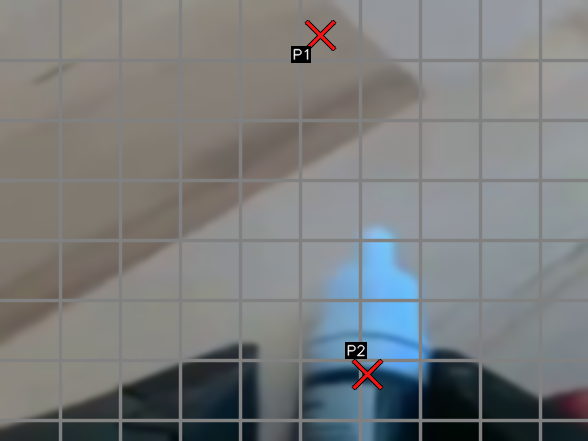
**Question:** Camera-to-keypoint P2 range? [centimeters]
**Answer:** 10.0 cm

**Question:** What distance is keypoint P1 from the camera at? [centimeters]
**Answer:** 14.8 cm

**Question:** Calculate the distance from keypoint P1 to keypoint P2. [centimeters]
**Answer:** 7.6 cm

